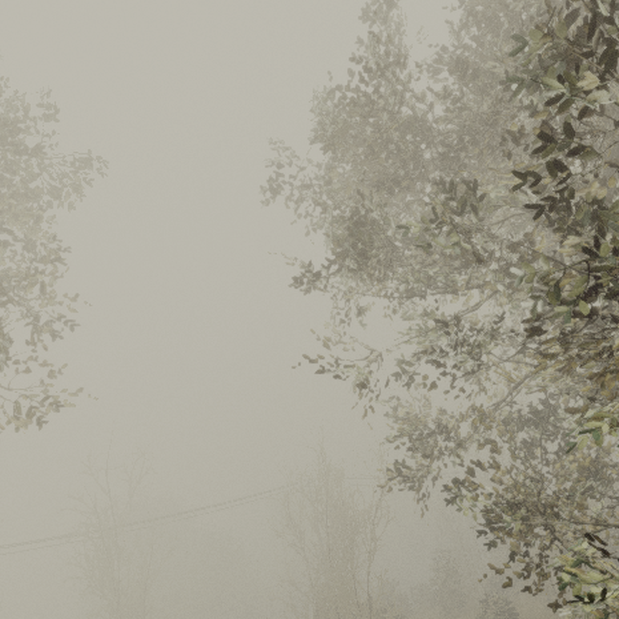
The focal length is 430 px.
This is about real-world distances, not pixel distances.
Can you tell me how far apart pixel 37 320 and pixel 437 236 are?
25.7 ft

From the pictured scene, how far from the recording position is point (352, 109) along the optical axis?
8.22 m

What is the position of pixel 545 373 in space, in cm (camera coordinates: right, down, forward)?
(369, 102, 642)

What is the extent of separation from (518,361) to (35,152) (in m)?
11.1

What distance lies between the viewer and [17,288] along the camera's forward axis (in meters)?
7.22

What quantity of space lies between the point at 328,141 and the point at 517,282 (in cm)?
495

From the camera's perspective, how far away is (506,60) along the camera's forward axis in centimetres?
585

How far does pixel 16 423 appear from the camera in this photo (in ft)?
23.7

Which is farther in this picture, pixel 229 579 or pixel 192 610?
pixel 229 579

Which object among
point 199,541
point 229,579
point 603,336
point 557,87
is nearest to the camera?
point 557,87

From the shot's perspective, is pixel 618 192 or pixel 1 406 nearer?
pixel 618 192

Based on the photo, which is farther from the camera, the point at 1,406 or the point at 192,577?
the point at 192,577

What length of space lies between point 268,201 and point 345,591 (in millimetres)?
16979

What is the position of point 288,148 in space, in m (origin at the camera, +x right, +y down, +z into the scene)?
(-0.39, -3.09, 8.76)

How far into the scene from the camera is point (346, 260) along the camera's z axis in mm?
7559

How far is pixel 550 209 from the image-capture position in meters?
3.69

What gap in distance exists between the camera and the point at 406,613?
32707mm

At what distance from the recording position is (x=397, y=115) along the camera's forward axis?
7066 mm

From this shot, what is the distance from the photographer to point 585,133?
14.9 ft

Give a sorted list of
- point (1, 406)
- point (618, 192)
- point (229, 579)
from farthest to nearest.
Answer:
point (229, 579) > point (1, 406) > point (618, 192)
